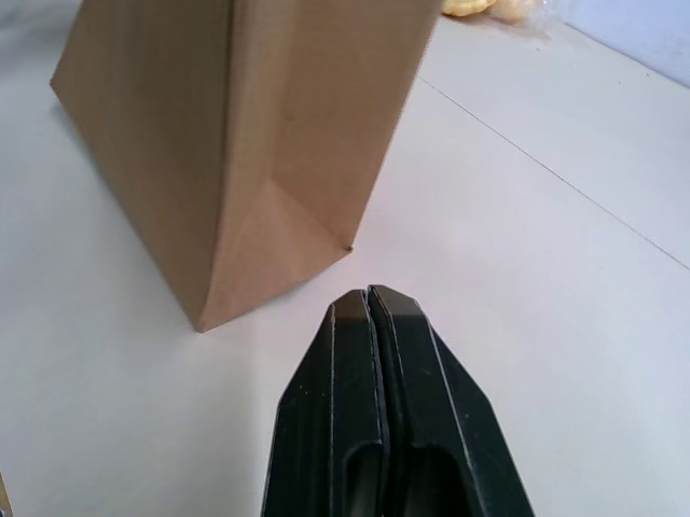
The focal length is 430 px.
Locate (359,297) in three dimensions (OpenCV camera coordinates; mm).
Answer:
(4, 8, 86)

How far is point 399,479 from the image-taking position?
5.8 cm

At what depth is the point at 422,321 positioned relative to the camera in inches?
2.92

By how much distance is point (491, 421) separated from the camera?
61 millimetres

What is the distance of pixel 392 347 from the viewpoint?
0.07m

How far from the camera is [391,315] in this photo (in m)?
0.07

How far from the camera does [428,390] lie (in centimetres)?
6.2

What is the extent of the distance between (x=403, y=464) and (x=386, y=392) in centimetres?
1.0

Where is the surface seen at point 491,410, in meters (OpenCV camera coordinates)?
(0.022, 0.023, 0.062)

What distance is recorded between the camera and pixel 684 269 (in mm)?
305

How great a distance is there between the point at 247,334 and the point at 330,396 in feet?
0.43

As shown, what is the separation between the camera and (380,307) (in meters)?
0.08

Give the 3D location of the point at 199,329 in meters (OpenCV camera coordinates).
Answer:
(-0.059, 0.031, 0.180)

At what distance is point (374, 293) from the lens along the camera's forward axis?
0.275 ft
